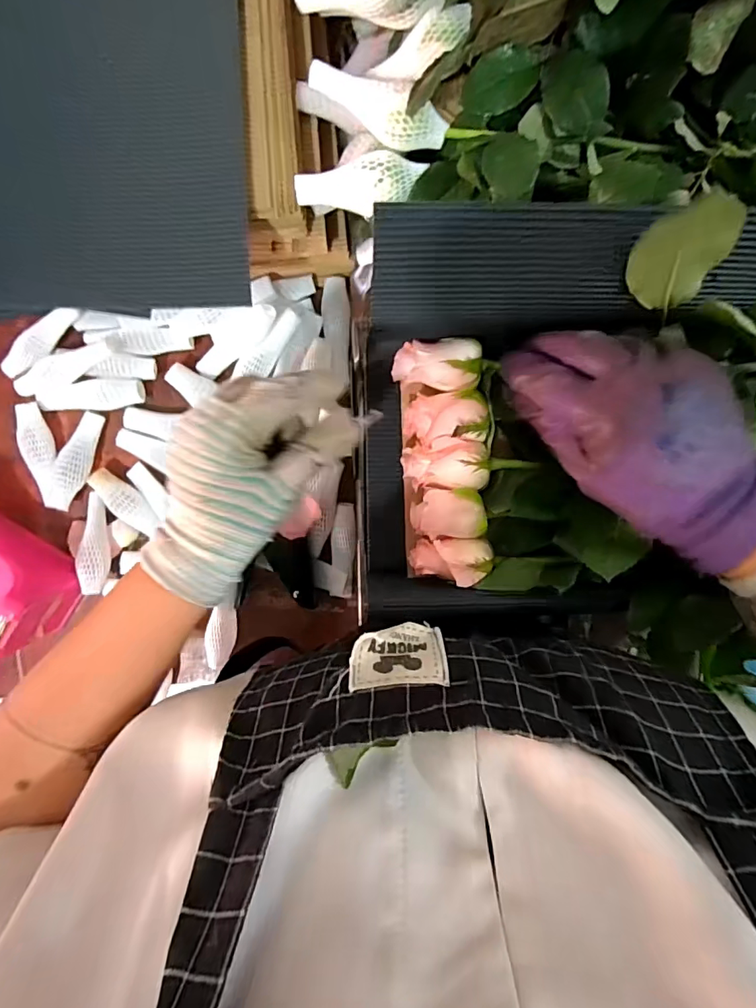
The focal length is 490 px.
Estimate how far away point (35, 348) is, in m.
0.408
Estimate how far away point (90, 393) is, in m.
0.423
